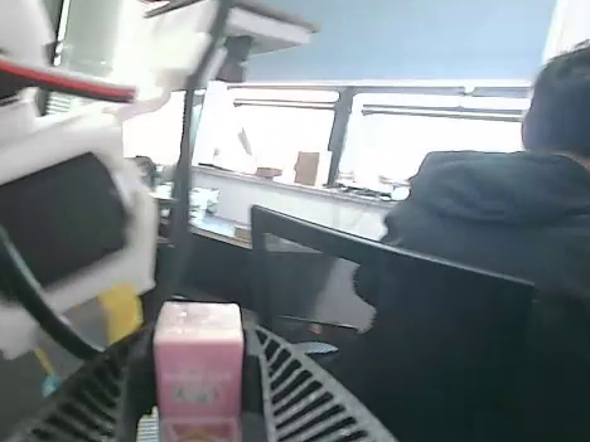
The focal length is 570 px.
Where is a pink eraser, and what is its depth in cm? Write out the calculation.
Pixel: (198, 401)
Opposite edges: (159, 424), (241, 424)
Span in the image = 241 - 159 = 82 px
Actual span ≈ 1.7 cm
Depth = focal length · actual span / span in the image = 570 · 1.7 / 82 = 11.8 cm
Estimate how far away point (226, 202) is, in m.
3.241
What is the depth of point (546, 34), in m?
2.274
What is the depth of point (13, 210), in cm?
12.0
